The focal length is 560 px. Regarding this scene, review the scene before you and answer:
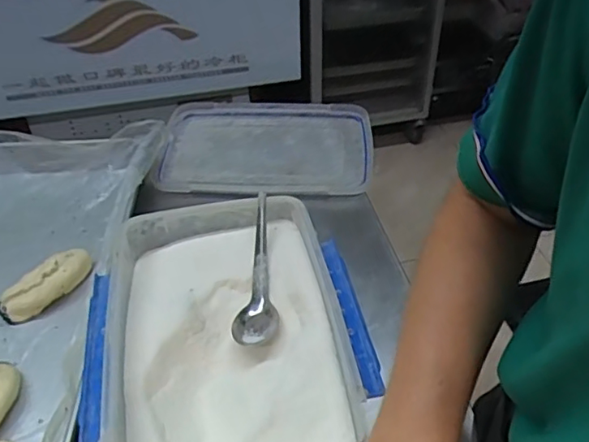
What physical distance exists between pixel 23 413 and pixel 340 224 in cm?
42.1

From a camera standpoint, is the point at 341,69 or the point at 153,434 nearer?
the point at 153,434

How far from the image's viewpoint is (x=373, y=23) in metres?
2.201

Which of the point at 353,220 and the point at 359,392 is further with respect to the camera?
the point at 353,220

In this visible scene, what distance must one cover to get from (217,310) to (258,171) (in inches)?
11.55

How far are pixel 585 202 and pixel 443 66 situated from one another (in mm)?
2206

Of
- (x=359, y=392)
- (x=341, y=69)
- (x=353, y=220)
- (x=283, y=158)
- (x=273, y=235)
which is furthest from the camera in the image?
(x=341, y=69)

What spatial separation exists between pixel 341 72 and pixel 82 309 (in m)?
1.763

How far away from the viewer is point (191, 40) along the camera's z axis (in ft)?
7.601

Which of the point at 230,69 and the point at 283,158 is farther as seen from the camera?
the point at 230,69

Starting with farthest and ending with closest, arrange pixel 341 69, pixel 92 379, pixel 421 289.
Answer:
pixel 341 69 > pixel 92 379 > pixel 421 289

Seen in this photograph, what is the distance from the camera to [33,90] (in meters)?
2.296

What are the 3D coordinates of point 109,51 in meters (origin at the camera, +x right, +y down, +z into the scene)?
(-0.799, -0.732, 2.436)

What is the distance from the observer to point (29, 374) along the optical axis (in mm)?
586

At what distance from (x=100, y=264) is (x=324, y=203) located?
299 millimetres

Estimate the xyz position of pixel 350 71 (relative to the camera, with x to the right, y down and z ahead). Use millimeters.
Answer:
(225, -595, 2248)

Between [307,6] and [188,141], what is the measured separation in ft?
2.545

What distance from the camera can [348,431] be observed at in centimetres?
45.7

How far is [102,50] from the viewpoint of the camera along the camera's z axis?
2450 mm

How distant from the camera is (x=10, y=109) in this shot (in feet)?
7.435

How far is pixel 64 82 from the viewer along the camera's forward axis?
235.8cm

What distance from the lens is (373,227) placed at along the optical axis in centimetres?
74.1

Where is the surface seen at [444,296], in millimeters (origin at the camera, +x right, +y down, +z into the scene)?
(106, 53, 397)
